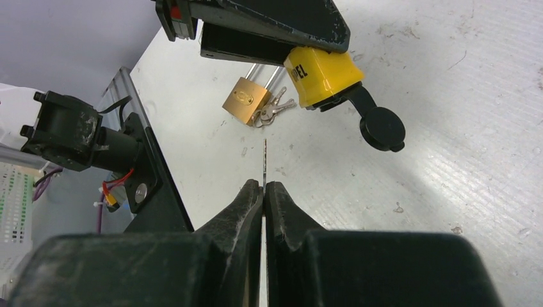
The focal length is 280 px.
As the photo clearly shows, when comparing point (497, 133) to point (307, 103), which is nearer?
point (307, 103)

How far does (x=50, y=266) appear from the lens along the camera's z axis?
31mm

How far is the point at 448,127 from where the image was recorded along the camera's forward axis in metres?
0.20

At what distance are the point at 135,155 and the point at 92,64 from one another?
0.32 m

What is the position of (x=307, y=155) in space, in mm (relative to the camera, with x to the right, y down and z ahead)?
(36, 3, 265)

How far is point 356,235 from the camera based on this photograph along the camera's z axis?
1.35 inches

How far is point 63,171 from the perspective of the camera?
0.66m

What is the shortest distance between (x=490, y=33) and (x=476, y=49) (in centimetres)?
1.4

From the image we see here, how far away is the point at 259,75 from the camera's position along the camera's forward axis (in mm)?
343

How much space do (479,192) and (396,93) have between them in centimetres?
9.7

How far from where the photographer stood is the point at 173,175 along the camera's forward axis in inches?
15.25

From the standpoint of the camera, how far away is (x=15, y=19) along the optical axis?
19.65 inches

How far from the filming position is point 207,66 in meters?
0.42

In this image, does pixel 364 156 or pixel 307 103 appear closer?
pixel 307 103

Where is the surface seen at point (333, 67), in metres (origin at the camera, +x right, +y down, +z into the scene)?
(0.033, -0.045, 0.146)

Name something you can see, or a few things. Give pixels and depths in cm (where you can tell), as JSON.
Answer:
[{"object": "thin key", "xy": [264, 159]}, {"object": "black dust cap", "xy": [381, 128], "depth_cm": 13.3}, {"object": "yellow padlock", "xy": [322, 77], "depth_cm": 14.6}]

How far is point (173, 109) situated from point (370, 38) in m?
0.31

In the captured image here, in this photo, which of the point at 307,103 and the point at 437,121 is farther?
the point at 437,121
